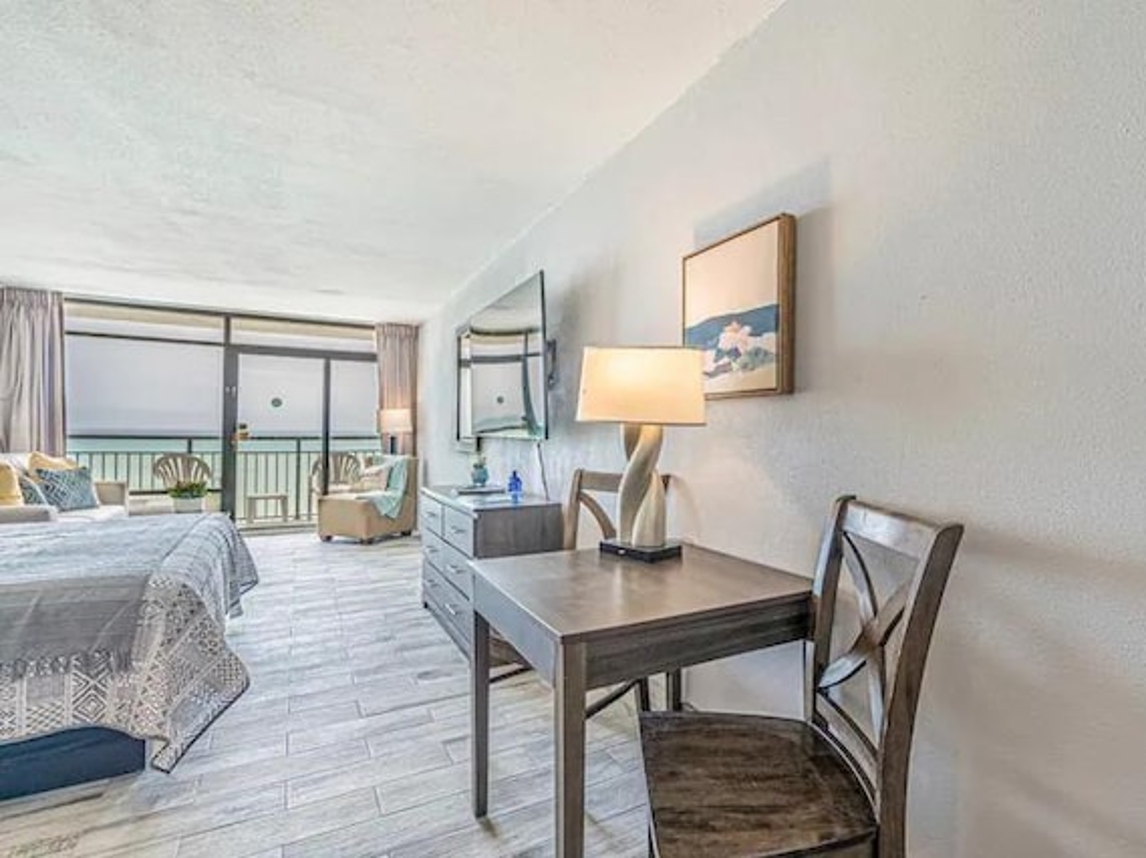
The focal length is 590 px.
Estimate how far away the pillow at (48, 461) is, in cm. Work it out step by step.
Endpoints: (26, 464), (77, 465)
Actual size ≈ 39.4 cm
Size in pixels = √((77 - 26)² + (465 - 464)²) = 51 px
Depth = focal length × actual size / size in pixels = 590 × 39.4 / 51 = 455.8 cm
